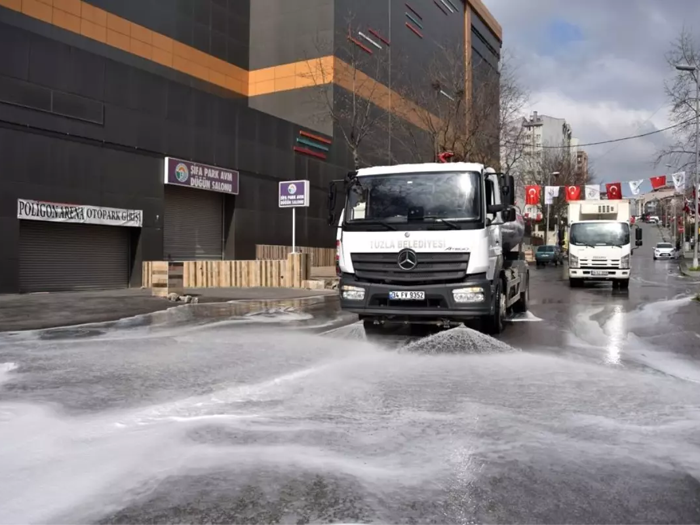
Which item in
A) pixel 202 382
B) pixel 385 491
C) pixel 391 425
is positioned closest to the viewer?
pixel 385 491

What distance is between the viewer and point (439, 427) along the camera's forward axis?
4.57 m

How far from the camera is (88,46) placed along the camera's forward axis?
871 inches

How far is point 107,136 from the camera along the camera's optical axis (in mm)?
19948

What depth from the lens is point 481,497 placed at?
3.30 m

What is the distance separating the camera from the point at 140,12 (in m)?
24.3

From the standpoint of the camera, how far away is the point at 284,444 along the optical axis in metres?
4.16

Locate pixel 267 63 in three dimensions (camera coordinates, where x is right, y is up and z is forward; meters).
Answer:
(-4.41, 10.56, 31.21)

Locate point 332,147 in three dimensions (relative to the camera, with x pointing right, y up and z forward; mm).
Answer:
(-945, 6245, 31820)

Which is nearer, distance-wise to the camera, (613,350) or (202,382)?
(202,382)

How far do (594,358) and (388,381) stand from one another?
3095 mm

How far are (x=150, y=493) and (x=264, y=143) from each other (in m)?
24.9

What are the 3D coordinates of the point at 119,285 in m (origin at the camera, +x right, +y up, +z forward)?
(-8.49, -0.84, 21.59)

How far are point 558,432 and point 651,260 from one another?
66.8m

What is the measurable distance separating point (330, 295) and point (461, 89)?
15.5 m

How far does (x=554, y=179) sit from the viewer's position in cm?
5871

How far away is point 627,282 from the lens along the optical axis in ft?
66.5

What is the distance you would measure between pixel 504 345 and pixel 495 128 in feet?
82.9

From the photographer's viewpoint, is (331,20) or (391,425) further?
(331,20)

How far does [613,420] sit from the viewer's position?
15.8 feet

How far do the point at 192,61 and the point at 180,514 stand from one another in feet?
87.9

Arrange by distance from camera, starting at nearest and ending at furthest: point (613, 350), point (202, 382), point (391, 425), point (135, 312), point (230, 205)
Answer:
1. point (391, 425)
2. point (202, 382)
3. point (613, 350)
4. point (135, 312)
5. point (230, 205)

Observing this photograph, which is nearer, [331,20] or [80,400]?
[80,400]
